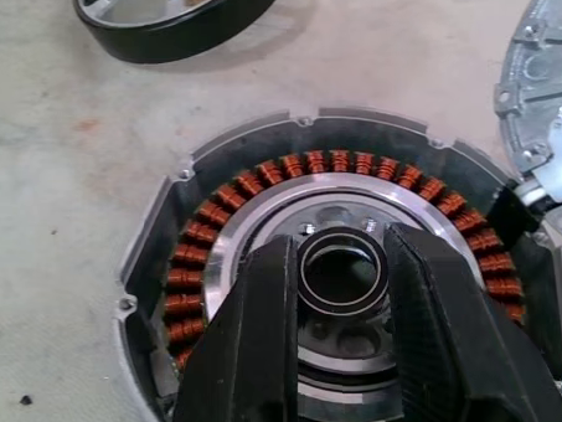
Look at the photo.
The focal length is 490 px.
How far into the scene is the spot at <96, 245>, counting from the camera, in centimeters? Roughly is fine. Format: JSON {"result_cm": 14}
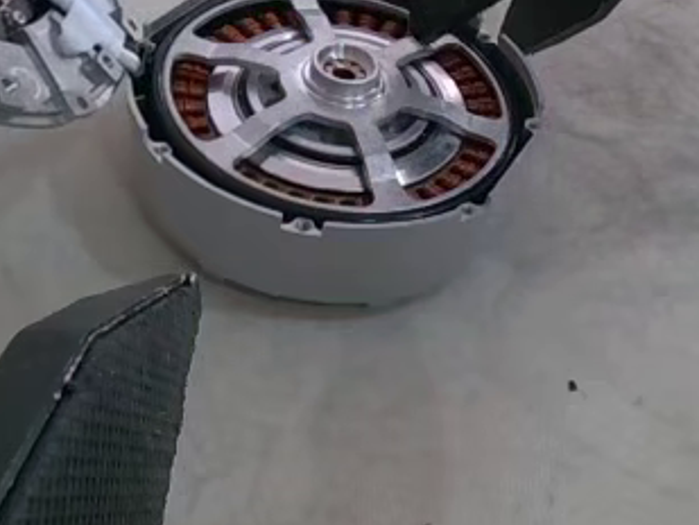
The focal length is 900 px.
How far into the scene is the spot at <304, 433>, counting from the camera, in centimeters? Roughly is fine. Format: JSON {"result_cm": 19}
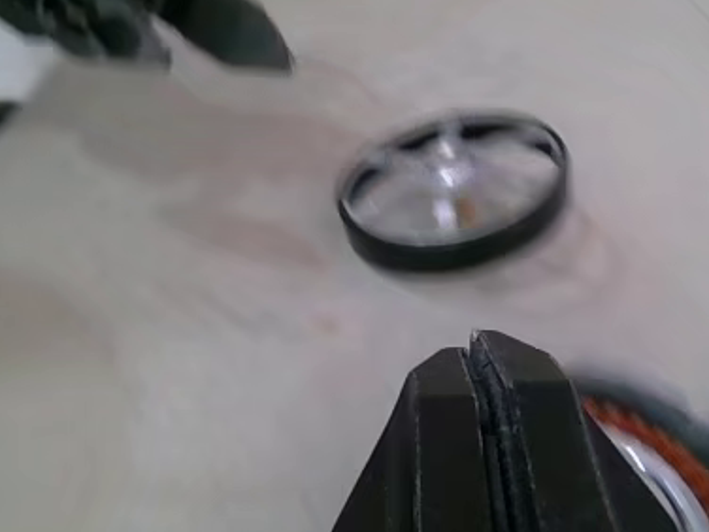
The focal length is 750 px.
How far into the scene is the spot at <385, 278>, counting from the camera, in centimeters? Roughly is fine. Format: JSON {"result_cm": 26}
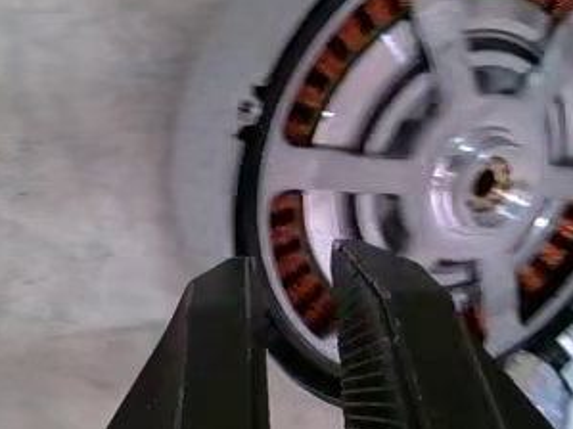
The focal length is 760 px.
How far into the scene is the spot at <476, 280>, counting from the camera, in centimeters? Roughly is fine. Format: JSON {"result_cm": 16}
